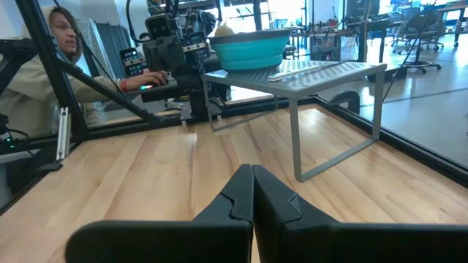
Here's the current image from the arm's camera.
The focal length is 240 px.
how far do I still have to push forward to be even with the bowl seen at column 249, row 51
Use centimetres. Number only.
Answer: 40.0
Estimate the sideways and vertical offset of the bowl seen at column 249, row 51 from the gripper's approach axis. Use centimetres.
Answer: 2.4 right, 4.2 up
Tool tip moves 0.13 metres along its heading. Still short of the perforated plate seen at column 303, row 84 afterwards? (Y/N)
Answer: Y
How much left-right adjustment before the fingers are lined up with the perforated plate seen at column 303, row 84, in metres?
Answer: 0.096 right
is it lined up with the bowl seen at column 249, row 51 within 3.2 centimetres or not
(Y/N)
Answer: N
